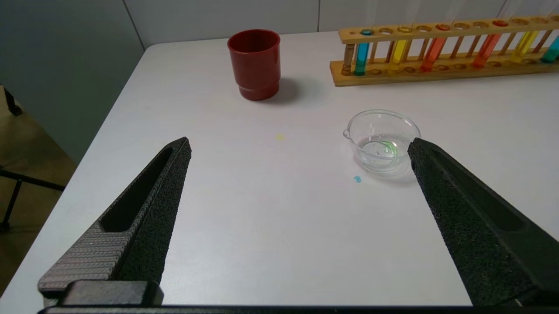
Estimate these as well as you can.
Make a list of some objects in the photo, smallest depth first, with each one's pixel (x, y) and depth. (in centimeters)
clear glass bowl: [380, 139]; 39.8 cm
red plastic cup: [255, 57]; 40.8 cm
test tube: [437, 44]; 44.8 cm
test tube: [362, 49]; 45.1 cm
test tube: [526, 41]; 45.8 cm
test tube: [399, 50]; 48.1 cm
test tube: [477, 61]; 48.8 cm
wooden test tube rack: [457, 64]; 49.6 cm

